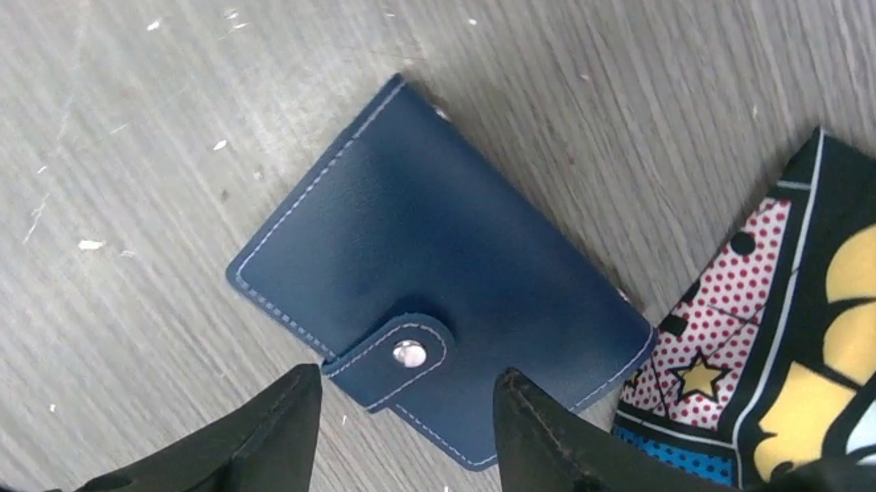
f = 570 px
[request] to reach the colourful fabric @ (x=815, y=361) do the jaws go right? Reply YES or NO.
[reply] YES.
